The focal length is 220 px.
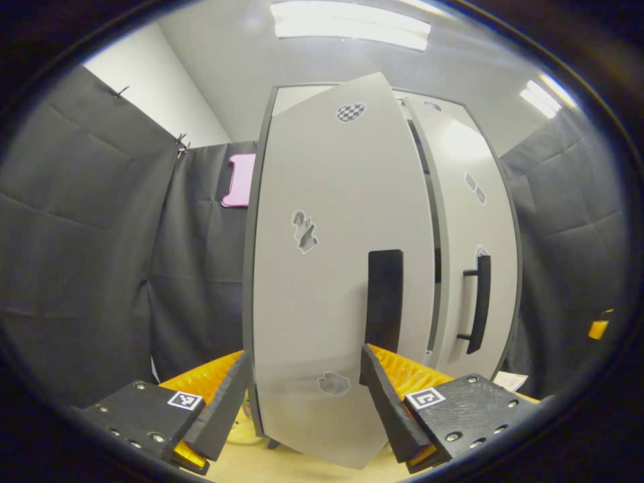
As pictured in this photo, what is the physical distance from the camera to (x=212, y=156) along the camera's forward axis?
1.071 metres

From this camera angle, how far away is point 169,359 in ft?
2.286

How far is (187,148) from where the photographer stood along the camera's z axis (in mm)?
1086

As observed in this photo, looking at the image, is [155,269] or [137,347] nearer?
[137,347]

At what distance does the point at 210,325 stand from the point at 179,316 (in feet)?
0.557

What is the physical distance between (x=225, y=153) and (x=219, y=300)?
0.938 m

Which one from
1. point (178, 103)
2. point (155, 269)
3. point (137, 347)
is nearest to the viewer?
point (137, 347)

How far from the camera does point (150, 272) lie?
0.810 m

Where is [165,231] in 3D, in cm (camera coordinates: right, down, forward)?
(-80.3, -6.6, 89.3)

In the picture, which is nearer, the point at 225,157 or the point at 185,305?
the point at 185,305

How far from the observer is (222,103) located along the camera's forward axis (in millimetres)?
2090

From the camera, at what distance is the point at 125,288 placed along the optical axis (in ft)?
2.074

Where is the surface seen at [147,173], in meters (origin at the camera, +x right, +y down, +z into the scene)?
(-0.908, -0.421, 0.803)

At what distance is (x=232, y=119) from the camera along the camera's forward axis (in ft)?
8.080

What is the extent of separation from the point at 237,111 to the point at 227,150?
2002 mm

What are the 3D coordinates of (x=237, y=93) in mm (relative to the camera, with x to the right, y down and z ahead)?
(-1035, -2184, 1975)

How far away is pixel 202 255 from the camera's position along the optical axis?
0.893 meters

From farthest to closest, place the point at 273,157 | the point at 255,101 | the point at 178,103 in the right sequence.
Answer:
the point at 255,101, the point at 178,103, the point at 273,157

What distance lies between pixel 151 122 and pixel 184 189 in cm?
56.1

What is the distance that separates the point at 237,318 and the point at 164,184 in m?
0.928

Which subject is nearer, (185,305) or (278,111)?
(278,111)

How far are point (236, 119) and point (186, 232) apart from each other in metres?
2.590

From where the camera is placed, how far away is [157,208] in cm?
89.0
